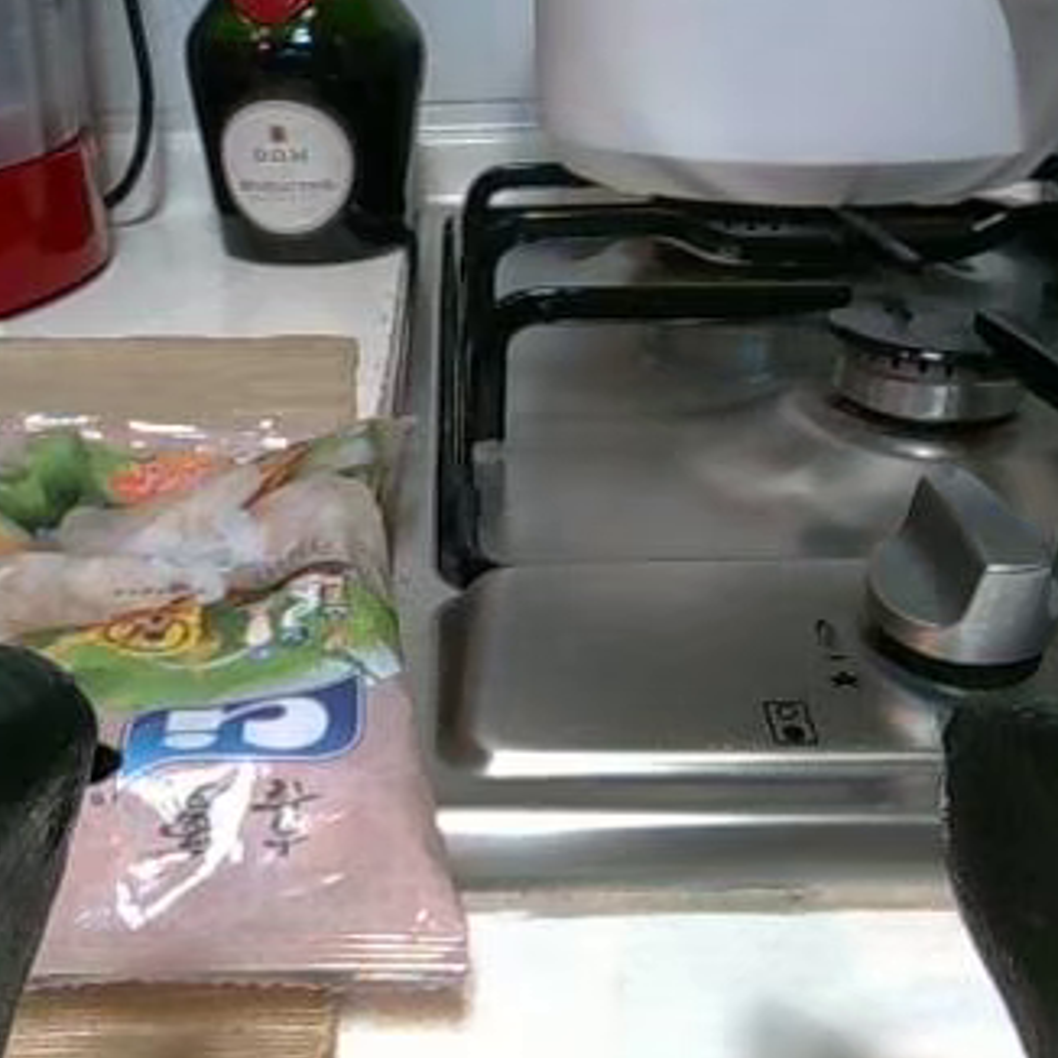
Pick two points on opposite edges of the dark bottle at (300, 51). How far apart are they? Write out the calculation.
Actual size ≈ 9.7 cm
Edge pixels: (186, 51), (423, 51)
Apparent size = 423 − 186 = 237 px
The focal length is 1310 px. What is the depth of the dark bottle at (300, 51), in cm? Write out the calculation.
Distance = focal length × actual size / apparent size = 1310 × 9.7 / 237 = 53.6 cm
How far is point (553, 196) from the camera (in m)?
0.54
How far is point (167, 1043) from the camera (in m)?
0.17
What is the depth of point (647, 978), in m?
0.18
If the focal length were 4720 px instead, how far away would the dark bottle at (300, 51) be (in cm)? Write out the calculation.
Distance = focal length × actual size / apparent size = 4720 × 9.7 / 237 = 193.2 cm
